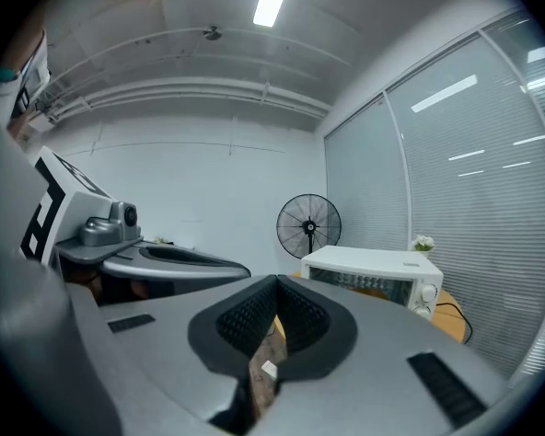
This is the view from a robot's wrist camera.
**Question:** the depth at the spot at pixel (275, 147)? Measure in cm. A rough figure will do. Write numbers in words.
**Answer:** One hundred ninety-two centimetres

**Question:** what is distance of the spot at pixel (274, 204) to the camera
Measure in cm. A rough figure will do. Write numbers in words.
**Answer:** One hundred ninety-one centimetres

**Question:** The spot at pixel (275, 147) and the spot at pixel (265, 235): distance? Measure in cm. A rough figure will do. Write numbers in words.
**Answer:** One hundred twenty-nine centimetres

